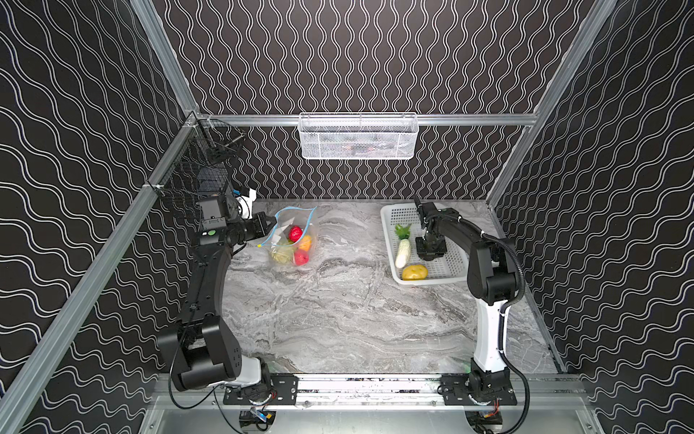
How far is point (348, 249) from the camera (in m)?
1.07
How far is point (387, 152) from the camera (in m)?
0.92
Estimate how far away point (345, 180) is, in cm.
119.2
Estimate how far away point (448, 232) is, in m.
0.73
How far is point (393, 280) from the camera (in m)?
0.87
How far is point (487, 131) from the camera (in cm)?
101.2
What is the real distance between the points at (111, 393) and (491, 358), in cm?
88.5
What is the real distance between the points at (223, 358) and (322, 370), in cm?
43.8
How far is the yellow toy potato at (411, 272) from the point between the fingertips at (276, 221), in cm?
48.5
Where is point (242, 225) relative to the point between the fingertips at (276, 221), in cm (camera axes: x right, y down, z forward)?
-5.5, 1.3, -12.1
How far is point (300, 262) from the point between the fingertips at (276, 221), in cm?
21.0
